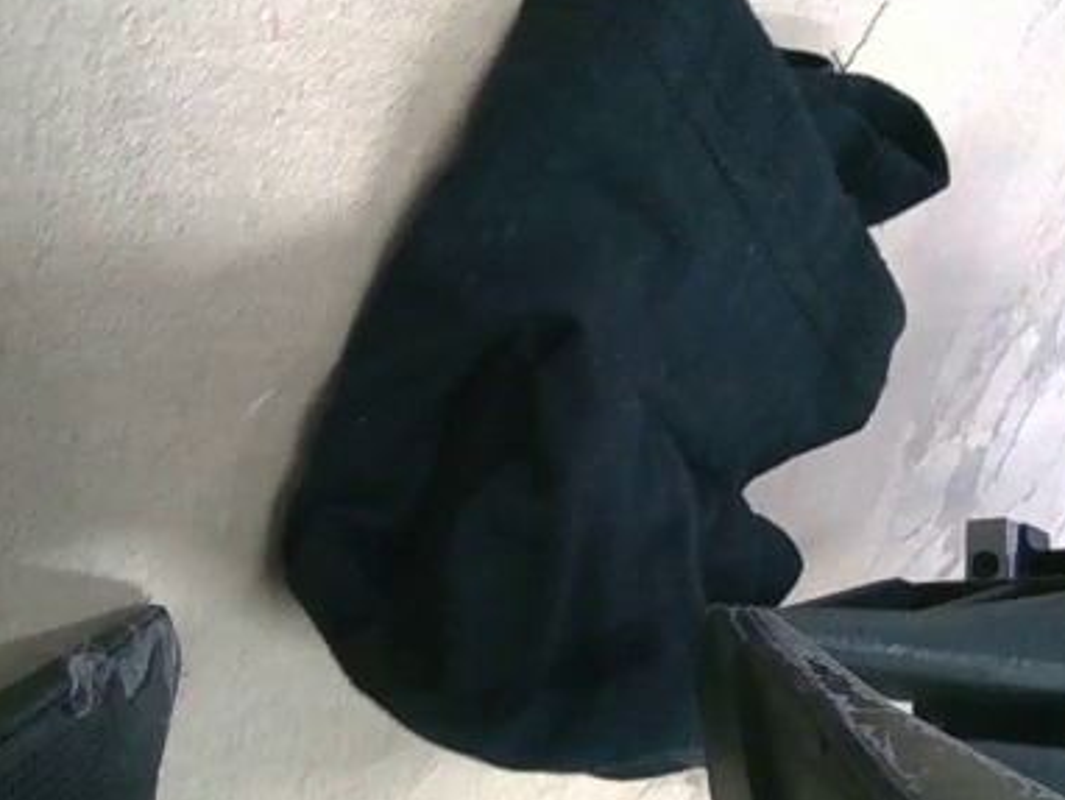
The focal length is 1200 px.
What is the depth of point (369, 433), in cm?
15.6
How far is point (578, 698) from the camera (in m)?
0.16
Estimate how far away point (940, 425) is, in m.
0.32
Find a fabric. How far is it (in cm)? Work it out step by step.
Pixel: (631, 316)
Endpoints: (432, 736), (775, 50)
Apparent span = √((775 - 432)² + (736 - 50)²) = 767 px
True span ≈ 10.8 cm
Depth = focal length · true span / apparent span = 1200 · 10.8 / 767 = 16.9 cm
